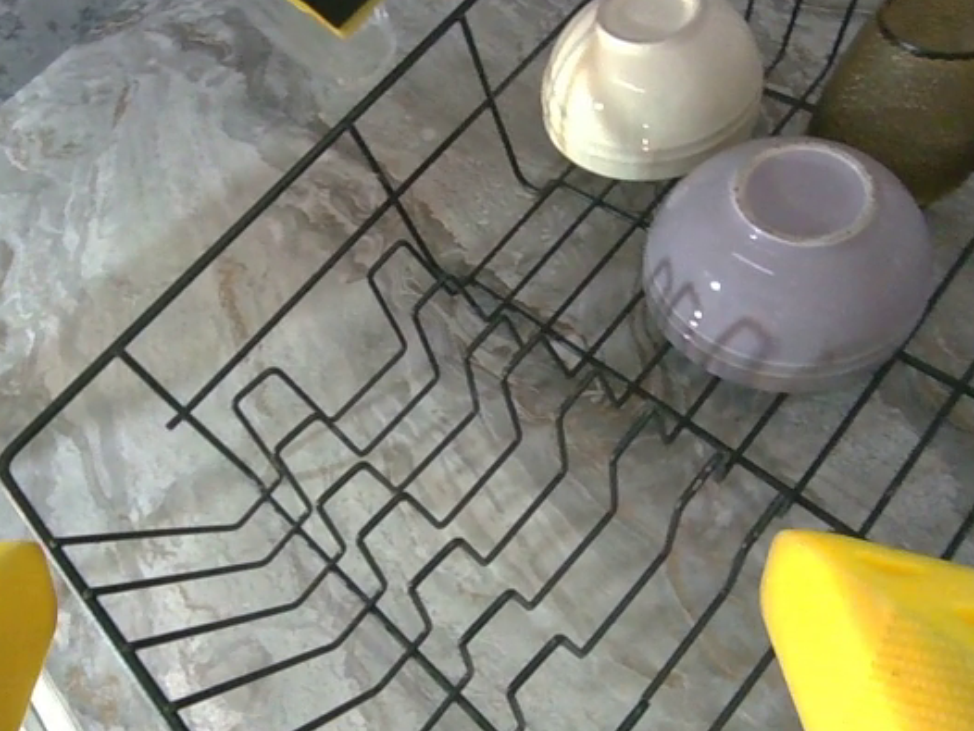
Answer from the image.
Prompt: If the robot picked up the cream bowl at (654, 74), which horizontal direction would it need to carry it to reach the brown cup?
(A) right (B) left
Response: (A)

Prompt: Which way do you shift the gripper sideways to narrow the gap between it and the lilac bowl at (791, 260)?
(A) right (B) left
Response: (A)

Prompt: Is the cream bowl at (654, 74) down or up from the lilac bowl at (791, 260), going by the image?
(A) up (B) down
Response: (A)

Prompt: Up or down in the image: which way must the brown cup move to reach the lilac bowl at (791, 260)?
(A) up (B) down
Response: (B)

